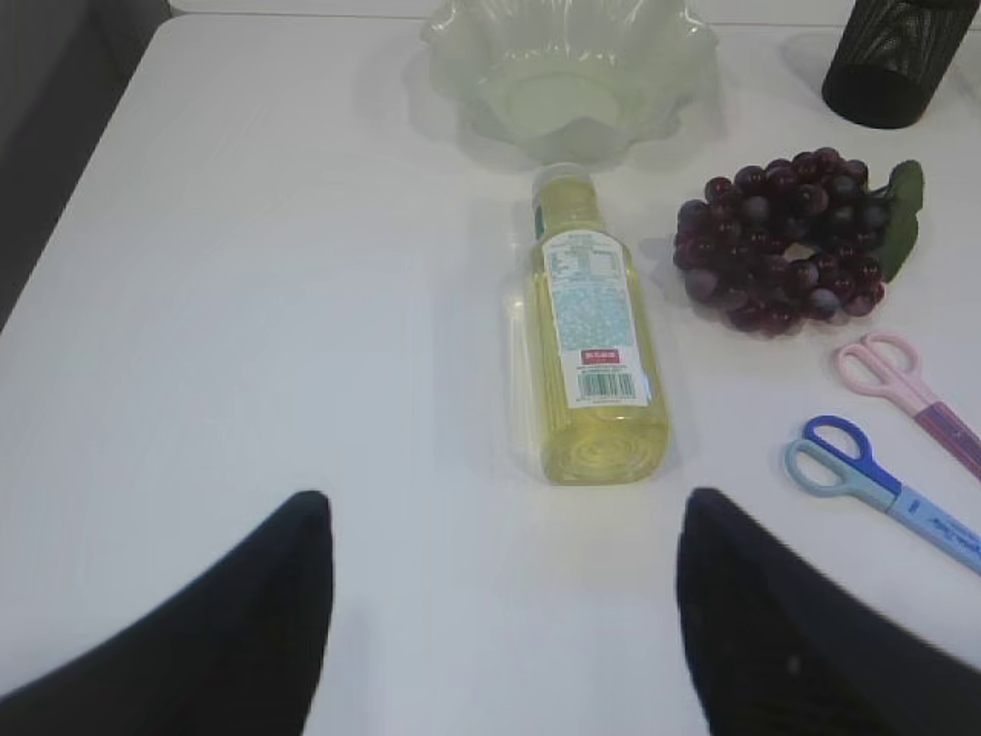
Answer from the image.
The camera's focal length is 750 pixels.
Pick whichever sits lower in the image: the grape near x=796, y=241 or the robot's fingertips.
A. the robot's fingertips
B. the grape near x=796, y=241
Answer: A
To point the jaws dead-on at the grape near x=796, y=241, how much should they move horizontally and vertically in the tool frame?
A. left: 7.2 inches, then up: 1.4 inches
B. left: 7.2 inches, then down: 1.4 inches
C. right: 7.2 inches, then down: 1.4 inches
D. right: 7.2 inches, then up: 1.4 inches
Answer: C
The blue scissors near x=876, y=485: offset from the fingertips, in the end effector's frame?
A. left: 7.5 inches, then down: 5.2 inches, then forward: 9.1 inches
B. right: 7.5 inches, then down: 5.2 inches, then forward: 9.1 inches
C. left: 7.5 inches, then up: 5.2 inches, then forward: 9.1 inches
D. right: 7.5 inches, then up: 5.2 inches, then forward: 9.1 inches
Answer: B
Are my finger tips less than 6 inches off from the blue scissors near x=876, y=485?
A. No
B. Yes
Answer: A
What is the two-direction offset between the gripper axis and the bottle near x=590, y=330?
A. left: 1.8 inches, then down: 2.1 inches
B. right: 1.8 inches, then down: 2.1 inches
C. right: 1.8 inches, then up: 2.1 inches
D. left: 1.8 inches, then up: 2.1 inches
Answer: B
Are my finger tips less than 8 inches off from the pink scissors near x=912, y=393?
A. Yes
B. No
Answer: B
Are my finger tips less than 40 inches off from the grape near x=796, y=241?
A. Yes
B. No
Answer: A
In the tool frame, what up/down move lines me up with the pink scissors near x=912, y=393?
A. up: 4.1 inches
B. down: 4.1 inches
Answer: B
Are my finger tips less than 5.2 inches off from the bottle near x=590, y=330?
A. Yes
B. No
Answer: B
